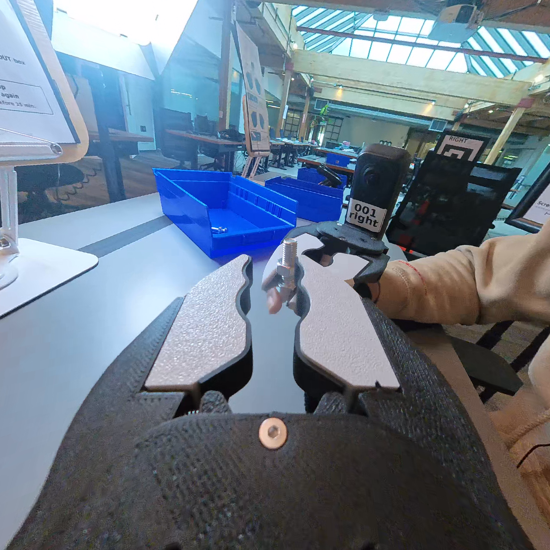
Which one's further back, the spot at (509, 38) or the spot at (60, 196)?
The spot at (509, 38)
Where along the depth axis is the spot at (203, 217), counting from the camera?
393 millimeters
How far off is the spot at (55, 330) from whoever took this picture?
248 millimeters
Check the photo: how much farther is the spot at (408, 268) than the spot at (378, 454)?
300 millimeters
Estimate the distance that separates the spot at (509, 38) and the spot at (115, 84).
7306 millimeters
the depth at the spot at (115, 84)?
3821 millimeters
